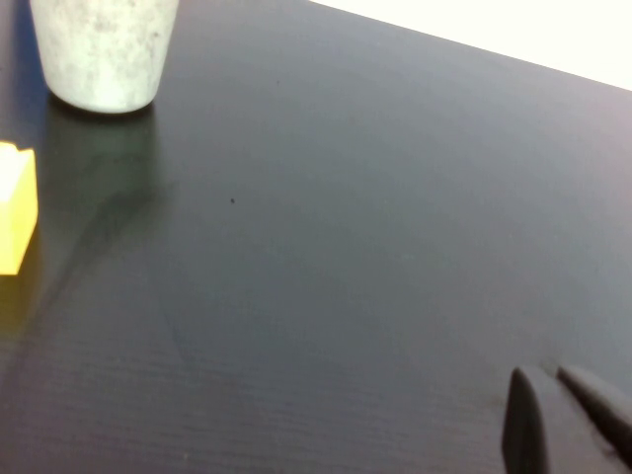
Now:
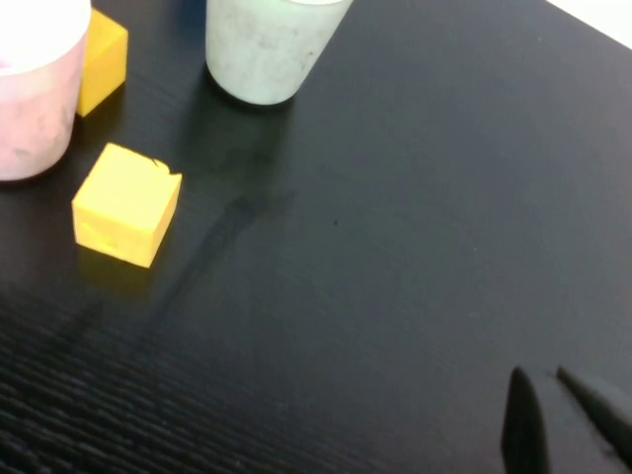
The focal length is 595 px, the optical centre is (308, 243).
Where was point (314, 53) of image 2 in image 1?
[160, 36]
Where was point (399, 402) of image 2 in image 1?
[360, 355]
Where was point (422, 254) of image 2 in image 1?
[334, 216]
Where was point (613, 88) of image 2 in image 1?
[459, 68]
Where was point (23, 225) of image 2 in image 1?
out of view
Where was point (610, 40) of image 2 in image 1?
[442, 37]
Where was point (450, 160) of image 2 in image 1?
[334, 136]
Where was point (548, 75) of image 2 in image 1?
[398, 65]
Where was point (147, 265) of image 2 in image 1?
[14, 271]
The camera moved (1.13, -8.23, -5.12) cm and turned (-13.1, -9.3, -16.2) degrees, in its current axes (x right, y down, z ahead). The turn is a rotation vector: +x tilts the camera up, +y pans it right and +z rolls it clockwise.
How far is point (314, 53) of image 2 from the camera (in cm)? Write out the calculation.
In image 1: (160, 36)
Lens distortion: small
Corrected for the turn = (160, 36) rotated by (13.1, 9.3, 16.2) degrees = (337, -149)
Parallax in y = -149 - 53 = -202 px
Pixels from centre = -149 - 243 = -392 px
Depth = (focal length × move down - pixels from centre × move ahead) / parallax = (595 × (-8.23) - (-392) × (-5.12)) / (-202) = (-4896.85 - 2007.04) / (-202) = -6903.89 / (-202) = 34.2 cm
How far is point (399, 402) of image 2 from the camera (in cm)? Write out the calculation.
In image 1: (360, 355)
Lens distortion: small
Corrected for the turn = (360, 355) rotated by (13.1, 9.3, 16.2) degrees = (442, 244)
Parallax in y = 244 - 402 = -158 px
Pixels from centre = 244 - 243 = 1 px
Depth = (focal length × move down - pixels from centre × move ahead) / parallax = (595 × (-8.23) - 1 × (-5.12)) / (-158) = (-4896.85 - (-5.12)) / (-158) = -4891.73 / (-158) = 31.0 cm
